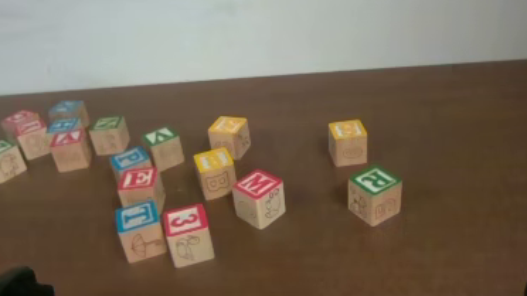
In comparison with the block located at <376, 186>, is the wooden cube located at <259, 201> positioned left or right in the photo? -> Left
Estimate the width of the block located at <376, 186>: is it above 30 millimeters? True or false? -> True
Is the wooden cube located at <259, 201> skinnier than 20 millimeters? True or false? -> False
